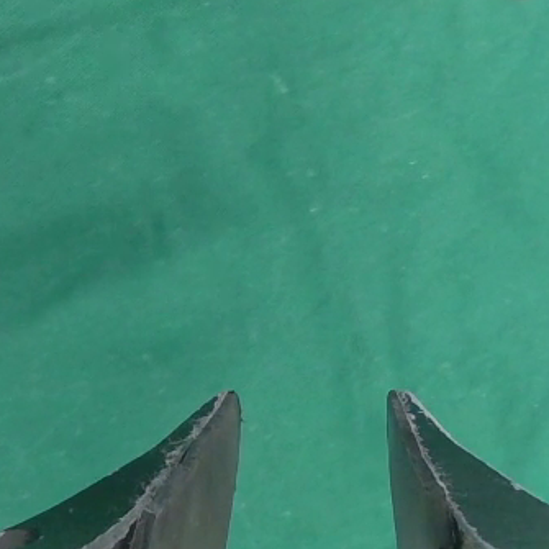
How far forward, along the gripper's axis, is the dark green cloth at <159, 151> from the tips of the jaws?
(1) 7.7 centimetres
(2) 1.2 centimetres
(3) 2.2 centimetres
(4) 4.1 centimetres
1
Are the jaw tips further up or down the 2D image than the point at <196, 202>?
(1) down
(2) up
1
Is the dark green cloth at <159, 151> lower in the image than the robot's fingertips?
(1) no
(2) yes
1
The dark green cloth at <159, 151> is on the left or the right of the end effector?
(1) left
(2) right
1
